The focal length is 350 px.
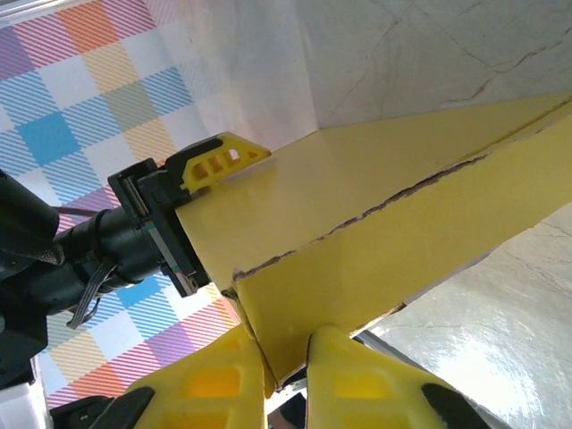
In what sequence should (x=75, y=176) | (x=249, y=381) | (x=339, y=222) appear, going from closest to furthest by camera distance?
(x=249, y=381), (x=339, y=222), (x=75, y=176)

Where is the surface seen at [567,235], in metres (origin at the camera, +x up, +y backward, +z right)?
(-0.008, -0.142, 0.117)

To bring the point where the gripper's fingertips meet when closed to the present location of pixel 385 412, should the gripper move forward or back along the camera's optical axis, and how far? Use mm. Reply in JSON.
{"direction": "back", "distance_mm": 35}

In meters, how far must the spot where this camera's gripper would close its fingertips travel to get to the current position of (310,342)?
0.01

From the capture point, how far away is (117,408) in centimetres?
5.8

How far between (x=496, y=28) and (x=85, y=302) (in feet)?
0.92

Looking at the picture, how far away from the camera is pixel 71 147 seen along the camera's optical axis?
2.385ft

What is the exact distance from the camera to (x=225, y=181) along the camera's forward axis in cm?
24.2

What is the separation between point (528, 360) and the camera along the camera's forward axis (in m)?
0.20

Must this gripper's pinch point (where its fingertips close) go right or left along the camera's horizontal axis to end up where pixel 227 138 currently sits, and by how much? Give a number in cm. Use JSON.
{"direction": "left", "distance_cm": 3.6}

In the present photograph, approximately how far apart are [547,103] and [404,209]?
7.3 centimetres

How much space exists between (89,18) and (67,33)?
0.182 ft

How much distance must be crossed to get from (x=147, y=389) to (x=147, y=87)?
2.675ft

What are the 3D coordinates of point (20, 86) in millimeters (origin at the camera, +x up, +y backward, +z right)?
(258, -692, -521)

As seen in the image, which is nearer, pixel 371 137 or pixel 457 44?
pixel 457 44

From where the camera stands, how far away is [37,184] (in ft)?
2.34

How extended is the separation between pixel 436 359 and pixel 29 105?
0.83 metres

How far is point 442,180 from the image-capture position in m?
0.09

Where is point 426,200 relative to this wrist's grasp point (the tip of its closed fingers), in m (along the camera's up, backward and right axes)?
(0.039, 0.000, 0.037)

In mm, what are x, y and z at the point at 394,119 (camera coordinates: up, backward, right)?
(55, -199, 64)

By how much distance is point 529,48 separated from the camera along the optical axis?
0.12 metres

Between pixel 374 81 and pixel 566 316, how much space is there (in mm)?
153

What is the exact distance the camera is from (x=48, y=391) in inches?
28.20

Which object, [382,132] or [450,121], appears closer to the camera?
[450,121]

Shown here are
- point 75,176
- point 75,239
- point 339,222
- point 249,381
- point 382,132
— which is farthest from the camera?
point 75,176

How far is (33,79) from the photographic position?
0.70 meters

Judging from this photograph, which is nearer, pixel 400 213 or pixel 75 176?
pixel 400 213
